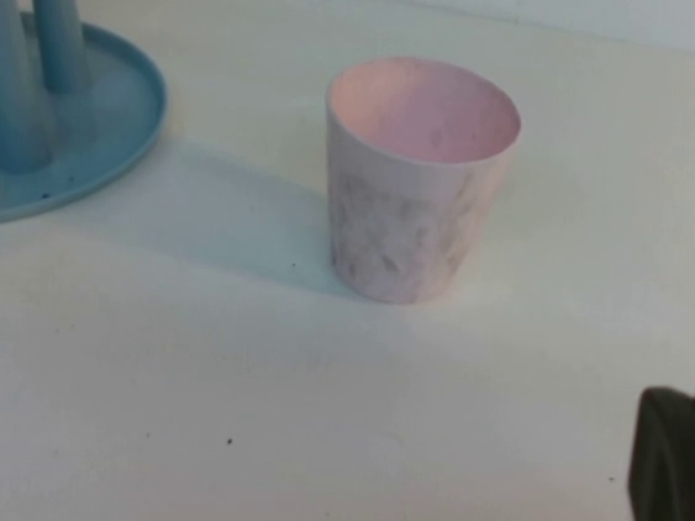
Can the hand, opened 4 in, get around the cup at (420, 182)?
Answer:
yes
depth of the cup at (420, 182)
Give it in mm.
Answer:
around 263 mm
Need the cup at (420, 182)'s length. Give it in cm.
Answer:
around 10.4 cm
